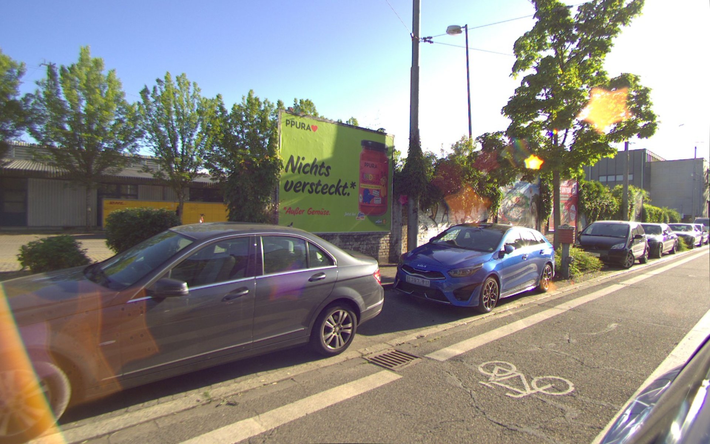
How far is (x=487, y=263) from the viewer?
20.4 ft

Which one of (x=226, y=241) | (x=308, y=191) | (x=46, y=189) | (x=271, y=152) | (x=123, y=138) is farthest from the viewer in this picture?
(x=46, y=189)

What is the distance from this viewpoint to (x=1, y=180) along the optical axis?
22099 millimetres

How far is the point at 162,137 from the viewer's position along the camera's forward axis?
2162cm

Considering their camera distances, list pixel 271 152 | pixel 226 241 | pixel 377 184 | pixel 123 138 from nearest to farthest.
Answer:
pixel 226 241 < pixel 271 152 < pixel 377 184 < pixel 123 138

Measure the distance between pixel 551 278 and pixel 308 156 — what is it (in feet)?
19.8

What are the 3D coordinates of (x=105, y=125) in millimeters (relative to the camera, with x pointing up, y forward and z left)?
(4694, 19542, 13007)

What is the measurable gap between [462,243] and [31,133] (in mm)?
23602

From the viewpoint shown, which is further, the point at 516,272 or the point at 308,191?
the point at 308,191

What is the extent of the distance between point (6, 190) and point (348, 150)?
80.4ft

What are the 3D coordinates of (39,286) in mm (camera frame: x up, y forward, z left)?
(-541, 3008, 2549)

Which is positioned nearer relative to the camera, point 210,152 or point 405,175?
point 405,175

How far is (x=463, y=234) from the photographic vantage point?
27.2ft

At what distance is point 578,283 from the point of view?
8.81 m

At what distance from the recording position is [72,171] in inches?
812

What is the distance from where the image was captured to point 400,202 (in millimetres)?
10550

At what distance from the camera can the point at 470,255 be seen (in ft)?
21.0

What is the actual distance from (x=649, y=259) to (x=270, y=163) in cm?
1438

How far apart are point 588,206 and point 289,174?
18078mm

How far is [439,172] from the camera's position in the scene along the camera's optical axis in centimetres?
1158

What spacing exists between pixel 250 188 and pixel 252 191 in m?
0.08

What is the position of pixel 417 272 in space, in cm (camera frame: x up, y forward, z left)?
(-95, 658, -121)

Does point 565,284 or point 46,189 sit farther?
point 46,189
